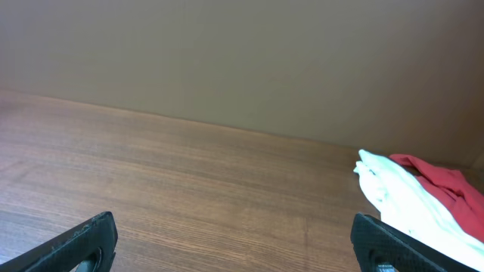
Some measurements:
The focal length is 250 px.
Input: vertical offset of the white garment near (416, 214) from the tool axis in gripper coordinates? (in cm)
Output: 19.1 cm down.
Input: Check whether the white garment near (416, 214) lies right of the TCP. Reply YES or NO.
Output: YES.
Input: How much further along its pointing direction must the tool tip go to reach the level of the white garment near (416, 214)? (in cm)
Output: Roughly 21.7 cm.
